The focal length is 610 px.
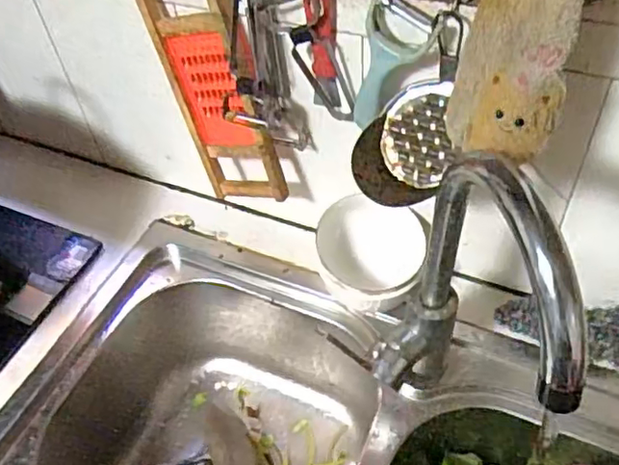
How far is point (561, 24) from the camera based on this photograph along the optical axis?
0.37 metres

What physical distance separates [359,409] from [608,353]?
290 millimetres

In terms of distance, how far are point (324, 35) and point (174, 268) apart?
36.1cm

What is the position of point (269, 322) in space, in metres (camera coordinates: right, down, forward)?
(-0.051, 0.113, 0.758)

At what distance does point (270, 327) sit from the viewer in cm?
76.3

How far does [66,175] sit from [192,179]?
19.6 cm

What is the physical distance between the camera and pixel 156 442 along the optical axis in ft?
2.59

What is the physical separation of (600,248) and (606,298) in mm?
67

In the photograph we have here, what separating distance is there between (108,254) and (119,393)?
0.553 feet

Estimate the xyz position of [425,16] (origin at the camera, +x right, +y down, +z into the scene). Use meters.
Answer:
(0.090, -0.169, 0.472)

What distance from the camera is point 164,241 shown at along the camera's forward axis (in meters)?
0.74

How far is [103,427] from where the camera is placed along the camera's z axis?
714 millimetres

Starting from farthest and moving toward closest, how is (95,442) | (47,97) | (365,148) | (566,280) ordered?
(47,97) > (95,442) > (365,148) > (566,280)

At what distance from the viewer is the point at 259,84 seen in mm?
559

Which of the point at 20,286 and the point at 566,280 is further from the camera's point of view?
the point at 20,286

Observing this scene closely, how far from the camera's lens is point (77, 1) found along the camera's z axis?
638 mm

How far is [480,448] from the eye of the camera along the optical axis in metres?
0.66

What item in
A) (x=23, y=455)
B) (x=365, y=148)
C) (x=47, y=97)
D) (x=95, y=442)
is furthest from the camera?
(x=47, y=97)

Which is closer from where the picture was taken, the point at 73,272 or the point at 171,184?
the point at 73,272

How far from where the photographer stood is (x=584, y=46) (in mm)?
444

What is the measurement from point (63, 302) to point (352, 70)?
0.43m

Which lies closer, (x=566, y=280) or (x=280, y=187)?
(x=566, y=280)

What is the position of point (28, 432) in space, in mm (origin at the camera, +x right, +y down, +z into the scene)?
(-290, 206, 623)
